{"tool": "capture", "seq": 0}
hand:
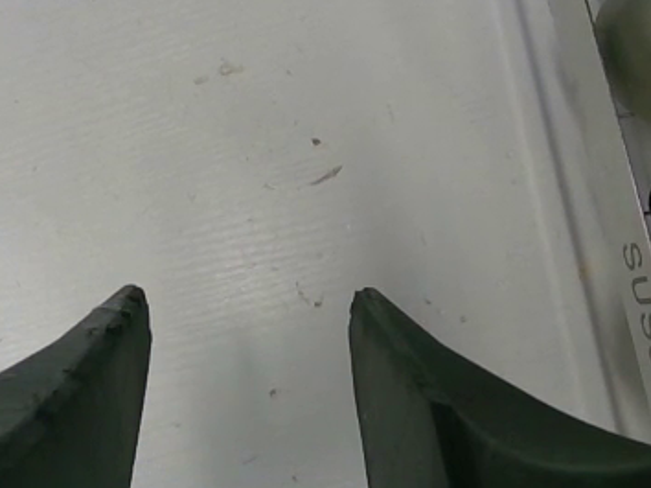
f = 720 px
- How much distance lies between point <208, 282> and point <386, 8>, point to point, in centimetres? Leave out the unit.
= 15.1
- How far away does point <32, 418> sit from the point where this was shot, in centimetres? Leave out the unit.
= 7.8
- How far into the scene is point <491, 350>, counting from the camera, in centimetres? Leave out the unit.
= 31.7
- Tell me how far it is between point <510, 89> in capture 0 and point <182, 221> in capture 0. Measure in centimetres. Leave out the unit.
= 16.0
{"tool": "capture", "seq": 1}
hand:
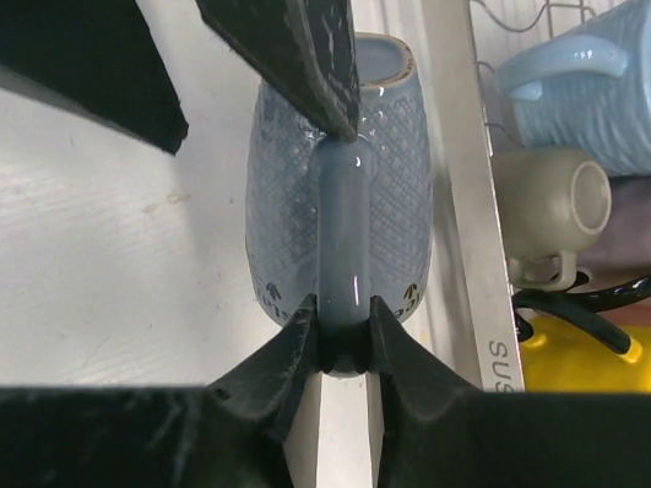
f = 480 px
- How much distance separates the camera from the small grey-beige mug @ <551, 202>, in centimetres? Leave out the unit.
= 23.8
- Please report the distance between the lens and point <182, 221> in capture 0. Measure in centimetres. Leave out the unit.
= 31.8
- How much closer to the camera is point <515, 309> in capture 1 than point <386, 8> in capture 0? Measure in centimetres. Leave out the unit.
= 6.8
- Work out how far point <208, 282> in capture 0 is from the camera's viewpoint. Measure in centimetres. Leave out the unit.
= 31.5
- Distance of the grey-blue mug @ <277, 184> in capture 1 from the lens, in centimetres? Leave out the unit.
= 14.0
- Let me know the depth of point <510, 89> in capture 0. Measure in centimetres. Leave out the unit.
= 33.0
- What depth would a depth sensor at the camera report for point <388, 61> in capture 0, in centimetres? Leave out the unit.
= 33.0
